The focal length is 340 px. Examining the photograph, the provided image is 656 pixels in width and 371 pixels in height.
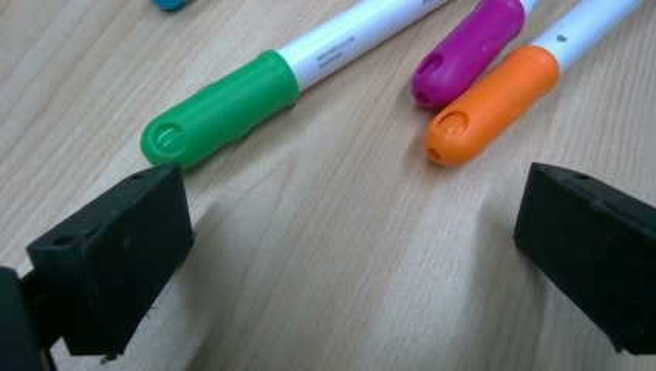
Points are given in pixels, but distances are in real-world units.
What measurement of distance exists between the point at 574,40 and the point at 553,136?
30 mm

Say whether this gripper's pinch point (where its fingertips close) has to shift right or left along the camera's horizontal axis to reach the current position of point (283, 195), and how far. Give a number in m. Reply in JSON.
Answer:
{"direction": "left", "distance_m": 0.023}

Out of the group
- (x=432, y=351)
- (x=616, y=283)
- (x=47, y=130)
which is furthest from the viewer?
(x=47, y=130)

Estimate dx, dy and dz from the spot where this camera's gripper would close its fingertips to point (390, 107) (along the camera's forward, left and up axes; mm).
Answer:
(1, -11, 28)

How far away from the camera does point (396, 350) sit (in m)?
0.085

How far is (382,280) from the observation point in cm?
9.1

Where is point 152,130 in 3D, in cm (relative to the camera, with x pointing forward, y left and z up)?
(9.1, 4.8, 1.5)

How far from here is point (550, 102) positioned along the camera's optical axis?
0.374 ft

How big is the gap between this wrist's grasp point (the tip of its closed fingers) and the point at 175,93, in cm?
7.0

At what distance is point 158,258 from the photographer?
0.234ft

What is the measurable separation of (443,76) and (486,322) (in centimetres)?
6.9

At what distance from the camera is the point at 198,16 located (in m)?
0.127

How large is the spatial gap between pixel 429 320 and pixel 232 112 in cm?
7.8

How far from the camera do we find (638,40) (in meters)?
0.125

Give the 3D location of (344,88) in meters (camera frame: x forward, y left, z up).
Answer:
(0.115, -0.005, 0.033)

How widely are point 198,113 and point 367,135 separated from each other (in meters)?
0.051

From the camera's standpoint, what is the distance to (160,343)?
0.085 metres

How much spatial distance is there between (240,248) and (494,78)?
8.8 cm

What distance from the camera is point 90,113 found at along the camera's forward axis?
4.35 inches

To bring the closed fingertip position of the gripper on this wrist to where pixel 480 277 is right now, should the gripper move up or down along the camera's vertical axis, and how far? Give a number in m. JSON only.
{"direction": "down", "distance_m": 0.023}

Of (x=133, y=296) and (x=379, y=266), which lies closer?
(x=133, y=296)

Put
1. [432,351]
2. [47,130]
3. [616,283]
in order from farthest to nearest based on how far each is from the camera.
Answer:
[47,130]
[432,351]
[616,283]

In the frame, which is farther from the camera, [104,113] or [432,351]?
[104,113]

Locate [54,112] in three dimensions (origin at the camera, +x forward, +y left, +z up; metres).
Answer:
(0.111, 0.091, 0.025)

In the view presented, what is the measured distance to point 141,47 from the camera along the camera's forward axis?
12.1 cm

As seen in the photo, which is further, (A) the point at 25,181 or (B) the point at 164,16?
(B) the point at 164,16

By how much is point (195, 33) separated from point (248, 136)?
0.164 feet
